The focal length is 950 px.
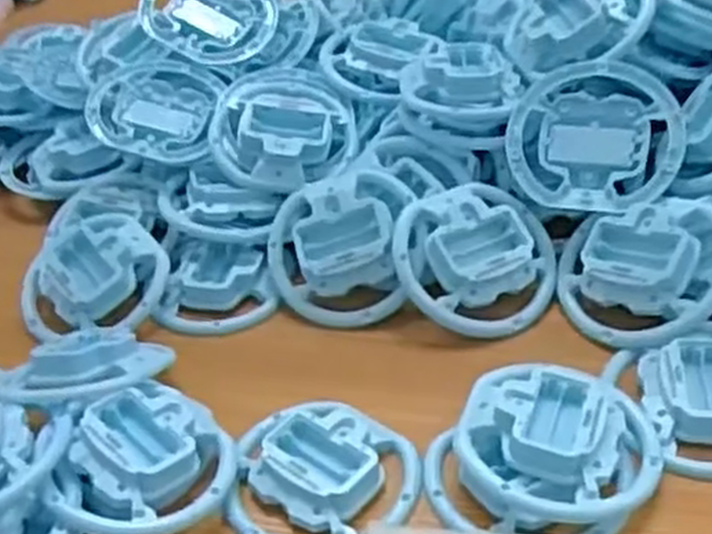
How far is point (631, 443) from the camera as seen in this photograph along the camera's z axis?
1.621 feet

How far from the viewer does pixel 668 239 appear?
55.4cm

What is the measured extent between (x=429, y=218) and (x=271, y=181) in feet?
0.39

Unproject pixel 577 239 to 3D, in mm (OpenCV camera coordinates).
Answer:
(138, -17, 599)

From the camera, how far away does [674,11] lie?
0.64 metres

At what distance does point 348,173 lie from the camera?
2.061 ft

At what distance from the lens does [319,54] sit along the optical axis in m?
0.72

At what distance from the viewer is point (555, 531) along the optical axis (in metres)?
0.47

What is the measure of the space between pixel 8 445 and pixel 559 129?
0.38 metres

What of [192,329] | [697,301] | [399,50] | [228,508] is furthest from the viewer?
[399,50]

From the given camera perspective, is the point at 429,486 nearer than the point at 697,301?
Yes

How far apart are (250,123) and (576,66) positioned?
218mm

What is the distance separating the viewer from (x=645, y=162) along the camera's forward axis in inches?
23.47

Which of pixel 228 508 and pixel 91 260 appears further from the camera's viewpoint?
pixel 91 260

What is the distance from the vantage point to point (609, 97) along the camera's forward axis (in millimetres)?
611

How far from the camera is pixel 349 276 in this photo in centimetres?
59.5

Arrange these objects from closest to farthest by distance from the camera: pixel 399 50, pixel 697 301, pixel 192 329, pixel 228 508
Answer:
1. pixel 228 508
2. pixel 697 301
3. pixel 192 329
4. pixel 399 50

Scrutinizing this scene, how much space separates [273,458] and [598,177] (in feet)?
0.90

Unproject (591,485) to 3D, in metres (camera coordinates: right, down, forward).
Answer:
(0.112, 0.104, 0.457)

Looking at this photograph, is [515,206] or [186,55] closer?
[515,206]

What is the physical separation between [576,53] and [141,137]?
0.30m

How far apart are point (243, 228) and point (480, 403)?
221mm

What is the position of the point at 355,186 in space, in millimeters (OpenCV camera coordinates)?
(-1, -51, 611)
